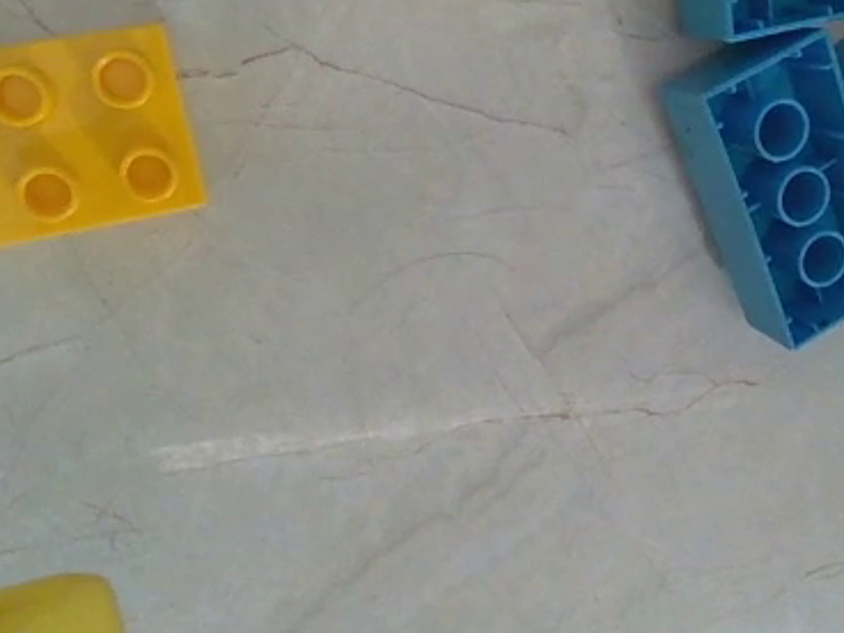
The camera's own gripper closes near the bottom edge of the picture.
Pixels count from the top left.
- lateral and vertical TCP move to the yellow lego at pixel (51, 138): 80 mm to the left, then 29 mm up
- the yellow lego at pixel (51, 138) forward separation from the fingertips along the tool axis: 75 mm
